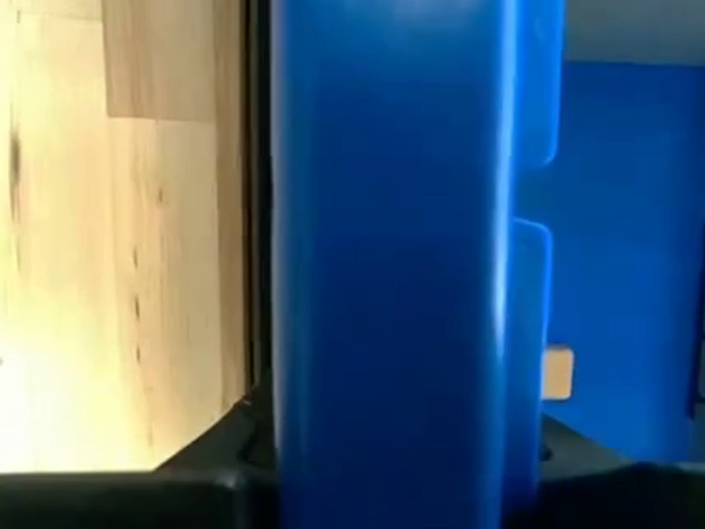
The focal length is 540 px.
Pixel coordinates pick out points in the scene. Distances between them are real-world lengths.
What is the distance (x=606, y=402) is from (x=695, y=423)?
51mm

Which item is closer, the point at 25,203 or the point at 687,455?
the point at 25,203

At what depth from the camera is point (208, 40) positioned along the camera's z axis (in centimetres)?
22.3

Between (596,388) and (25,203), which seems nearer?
(25,203)

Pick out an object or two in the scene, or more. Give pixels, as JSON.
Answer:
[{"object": "tan block", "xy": [556, 370]}]

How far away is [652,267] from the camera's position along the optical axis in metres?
0.280

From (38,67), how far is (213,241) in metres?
0.094

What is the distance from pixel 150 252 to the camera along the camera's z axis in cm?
22.2

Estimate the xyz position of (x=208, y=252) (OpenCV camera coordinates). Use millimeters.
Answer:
(-64, -5, 234)

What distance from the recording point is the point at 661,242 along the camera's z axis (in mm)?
279

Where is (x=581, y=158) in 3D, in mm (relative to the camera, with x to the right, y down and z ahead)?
(109, -51, 265)

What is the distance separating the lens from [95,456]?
217 millimetres

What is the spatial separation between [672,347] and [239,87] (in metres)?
0.252

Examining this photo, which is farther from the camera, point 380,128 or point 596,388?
point 596,388

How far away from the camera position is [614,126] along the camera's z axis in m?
0.267

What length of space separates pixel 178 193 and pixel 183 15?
2.87 inches

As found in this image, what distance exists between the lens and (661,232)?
0.278 m

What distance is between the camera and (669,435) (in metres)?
0.291
